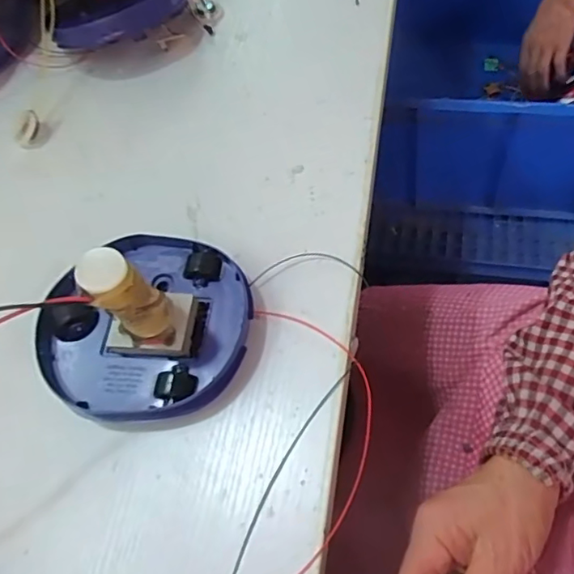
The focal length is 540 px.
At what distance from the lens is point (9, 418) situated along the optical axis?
0.346 meters

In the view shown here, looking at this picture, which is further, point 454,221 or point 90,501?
point 454,221

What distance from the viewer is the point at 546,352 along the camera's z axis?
33.2 cm

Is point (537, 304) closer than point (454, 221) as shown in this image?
Yes

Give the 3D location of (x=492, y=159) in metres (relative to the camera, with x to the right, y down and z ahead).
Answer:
(0.273, -0.170, 0.657)

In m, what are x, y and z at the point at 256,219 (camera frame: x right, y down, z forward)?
(-0.017, -0.048, 0.380)

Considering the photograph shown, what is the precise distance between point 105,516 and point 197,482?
0.152ft

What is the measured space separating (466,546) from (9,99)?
1.480ft

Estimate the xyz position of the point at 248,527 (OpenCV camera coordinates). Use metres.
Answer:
(-0.015, 0.122, 0.301)

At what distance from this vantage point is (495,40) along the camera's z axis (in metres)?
0.827

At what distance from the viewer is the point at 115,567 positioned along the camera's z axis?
0.306m

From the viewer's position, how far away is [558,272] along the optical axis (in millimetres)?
366

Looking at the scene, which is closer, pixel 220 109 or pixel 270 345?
pixel 270 345

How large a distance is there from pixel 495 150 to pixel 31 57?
495 mm

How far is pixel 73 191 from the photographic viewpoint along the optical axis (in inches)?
16.23

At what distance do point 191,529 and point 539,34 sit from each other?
0.764 m

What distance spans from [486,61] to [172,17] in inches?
23.50

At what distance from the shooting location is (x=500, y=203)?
0.731 metres

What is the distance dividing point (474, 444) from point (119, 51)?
1.463 ft

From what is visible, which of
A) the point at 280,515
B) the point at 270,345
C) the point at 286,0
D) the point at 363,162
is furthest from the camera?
the point at 286,0

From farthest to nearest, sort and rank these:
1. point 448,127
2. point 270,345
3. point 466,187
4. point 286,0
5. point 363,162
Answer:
point 466,187 > point 448,127 > point 286,0 > point 363,162 > point 270,345

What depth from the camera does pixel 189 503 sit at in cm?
31.2

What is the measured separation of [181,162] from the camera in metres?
0.411
